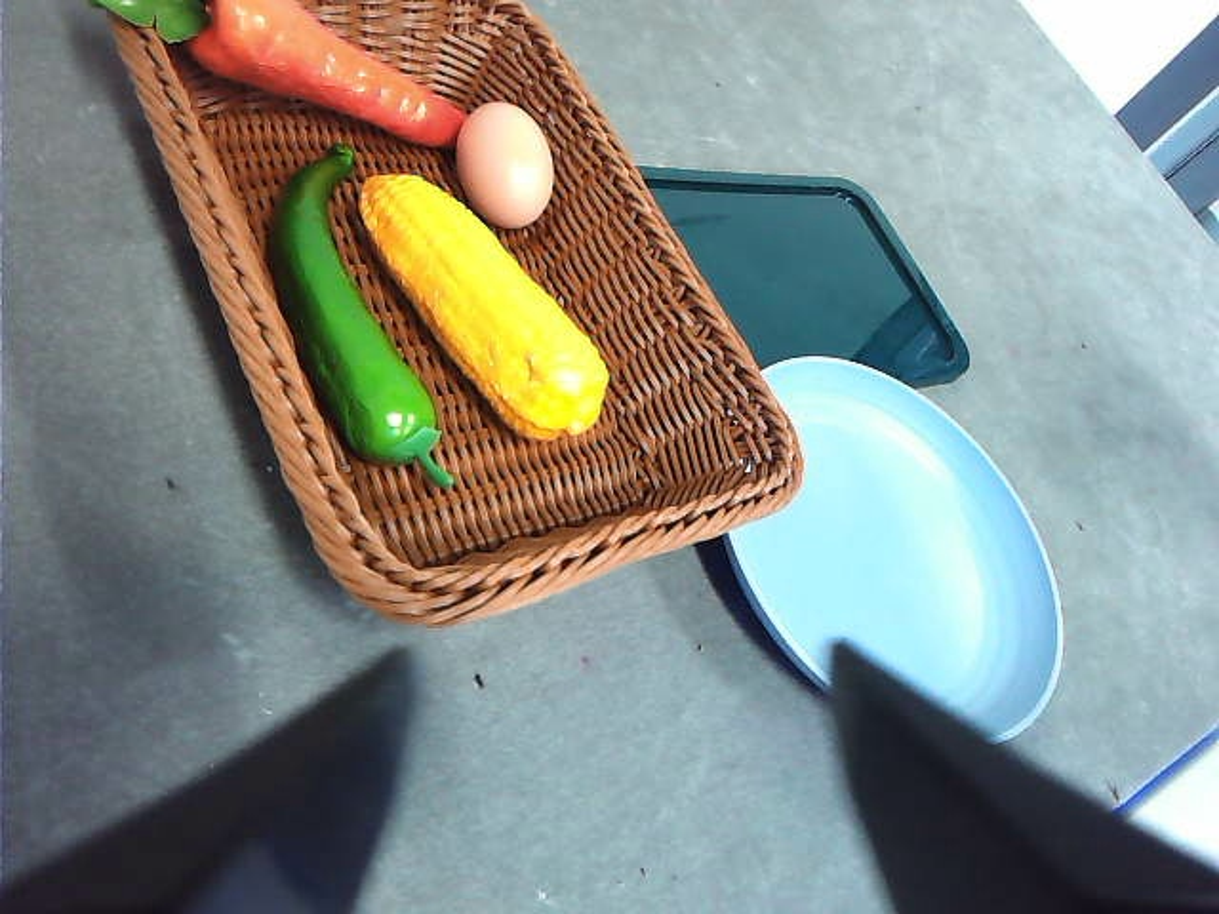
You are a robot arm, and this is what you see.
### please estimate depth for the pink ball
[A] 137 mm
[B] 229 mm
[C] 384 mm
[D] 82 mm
[C]

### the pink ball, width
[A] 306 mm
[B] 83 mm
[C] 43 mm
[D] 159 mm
[C]

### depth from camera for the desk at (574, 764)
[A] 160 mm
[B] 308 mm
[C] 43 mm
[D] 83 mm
[B]

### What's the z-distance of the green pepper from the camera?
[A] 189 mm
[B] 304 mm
[B]

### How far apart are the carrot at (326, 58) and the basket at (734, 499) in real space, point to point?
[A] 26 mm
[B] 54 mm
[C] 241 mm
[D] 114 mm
[C]

